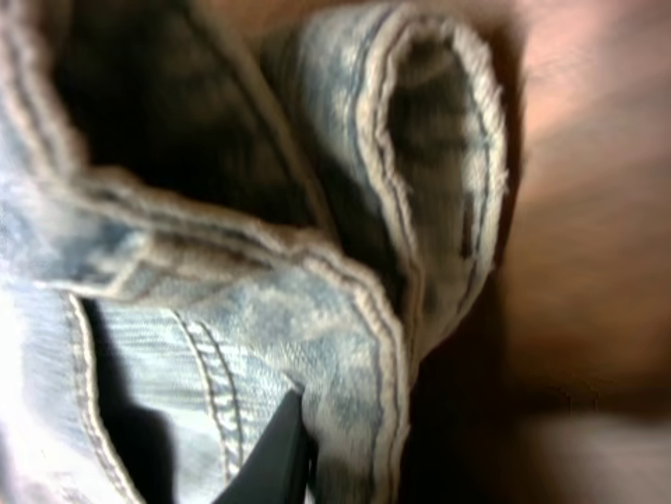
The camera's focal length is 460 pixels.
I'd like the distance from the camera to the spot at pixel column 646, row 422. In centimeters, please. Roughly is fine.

roughly 8 cm

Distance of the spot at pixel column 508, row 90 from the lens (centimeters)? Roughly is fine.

roughly 7 cm

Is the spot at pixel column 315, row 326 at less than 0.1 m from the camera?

yep

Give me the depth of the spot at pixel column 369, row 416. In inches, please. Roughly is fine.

roughly 3 in

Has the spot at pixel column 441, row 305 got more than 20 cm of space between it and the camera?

nope

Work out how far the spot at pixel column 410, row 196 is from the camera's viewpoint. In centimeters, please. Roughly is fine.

roughly 8 cm

